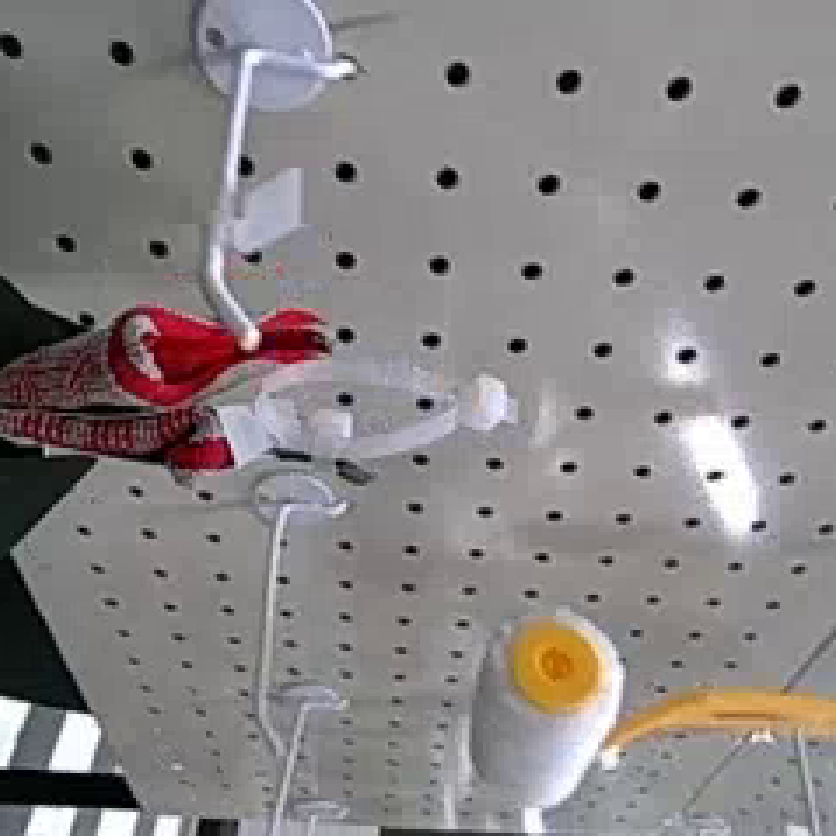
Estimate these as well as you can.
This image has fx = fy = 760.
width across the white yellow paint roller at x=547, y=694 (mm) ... 41
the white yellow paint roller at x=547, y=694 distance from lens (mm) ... 213
